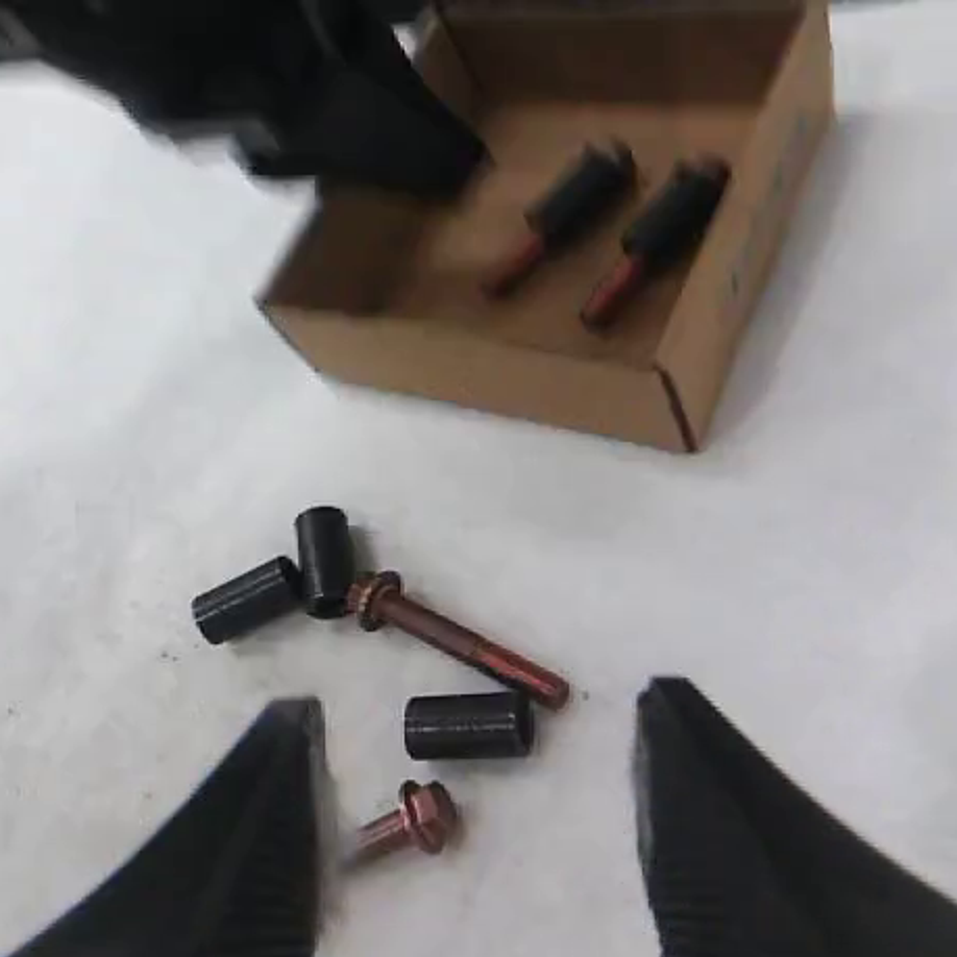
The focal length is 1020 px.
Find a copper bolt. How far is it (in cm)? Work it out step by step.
Pixel: (426, 818)
Endpoints: (367, 824), (458, 812)
Size in the image = sqrt((458 - 367)^2 + (824 - 812)^2) = 92 px
Real size: about 2.6 cm
Depth = focal length * real size / size in the image = 1020 * 2.6 / 92 = 28.8 cm
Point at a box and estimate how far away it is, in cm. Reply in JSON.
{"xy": [376, 297], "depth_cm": 39.4}
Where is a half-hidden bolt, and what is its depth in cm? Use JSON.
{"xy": [380, 603], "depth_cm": 31.5}
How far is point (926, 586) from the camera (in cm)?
27.0
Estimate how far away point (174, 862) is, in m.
0.083
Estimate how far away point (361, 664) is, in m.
0.320
